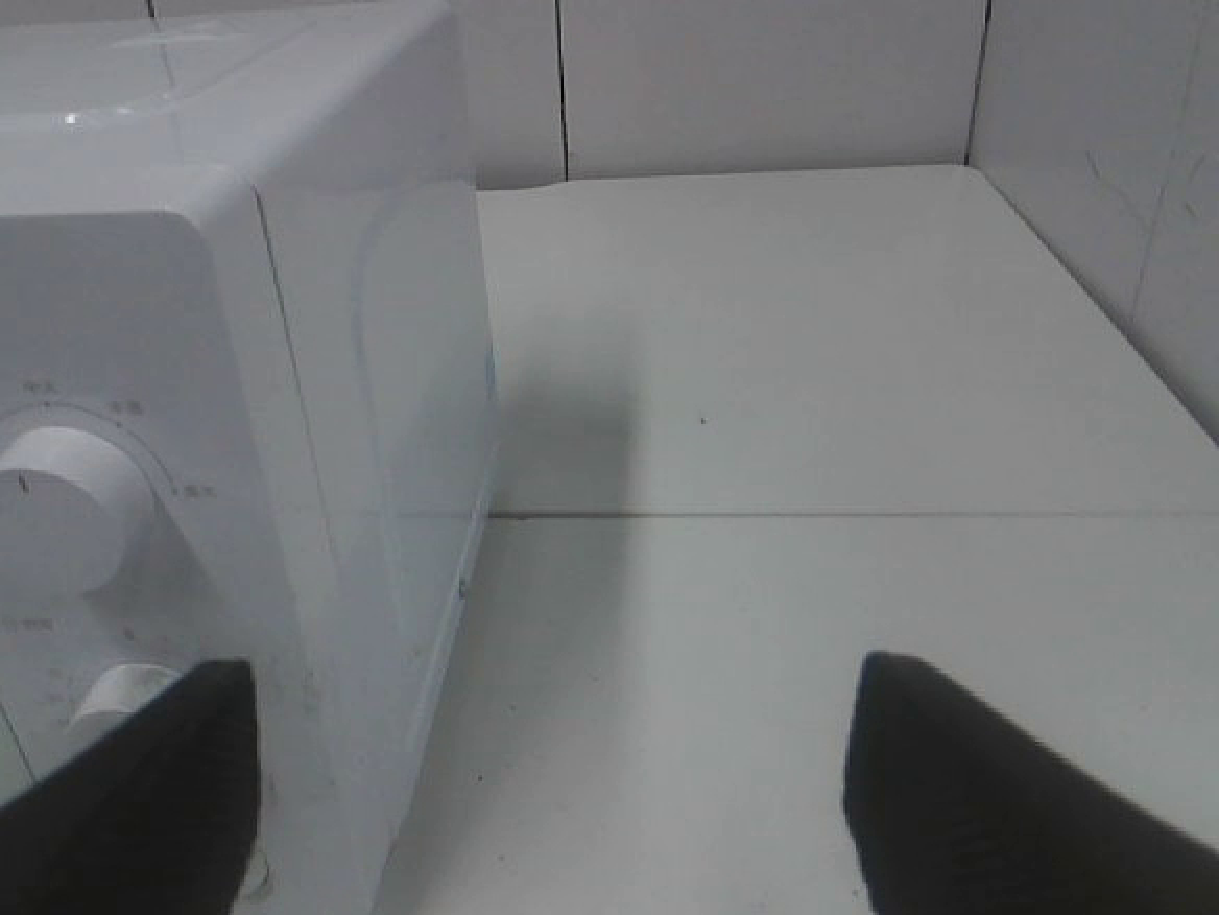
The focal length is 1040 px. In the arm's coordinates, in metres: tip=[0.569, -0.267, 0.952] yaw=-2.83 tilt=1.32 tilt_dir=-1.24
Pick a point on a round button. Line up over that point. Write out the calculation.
Round button: pixel (61, 510)
Where the gripper would land: below the image
Error right in the image ≈ -0.110 m
Error up in the image ≈ 0.107 m
Image right, in the arm's axes = (cos(yaw), sin(yaw)) = (cos(-2.83), sin(-2.83)) = (-0.952, -0.307)
Image up, in the arm's axes = (-sin(yaw), cos(yaw)) = (0.307, -0.952)
Move = error right × image right + error up × image up = -0.110 × (-0.952, -0.307) + 0.107 × (0.307, -0.952) = (0.138, -0.068) m
Goal = tip + move = (0.569, -0.267) + (0.138, -0.068) = (0.707, -0.335) m
Distance to move = √(0.138² + (-0.068)²) = 0.154 m
Lined up to begin with (within 0.02 m)? 0.154 ≥ 0.02, so no
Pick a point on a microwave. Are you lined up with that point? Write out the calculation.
Microwave: pixel (190, 366)
Where the gripper would land: below the image
Error right in the image ≈ -0.078 m
Error up in the image ≈ 0.122 m
Image right, in the arm's axes = (cos(yaw), sin(yaw)) = (cos(-2.83), sin(-2.83)) = (-0.952, -0.307)
Image up, in the arm's axes = (-sin(yaw), cos(yaw)) = (0.307, -0.952)
Move = error right × image right + error up × image up = -0.078 × (-0.952, -0.307) + 0.122 × (0.307, -0.952) = (0.112, -0.092) m
Goal = tip + move = (0.569, -0.267) + (0.112, -0.092) = (0.681, -0.359) m
Distance to move = √(0.112² + (-0.092)²) = 0.145 m
Lined up (within 0.02 m)? 0.145 ≥ 0.02, so no
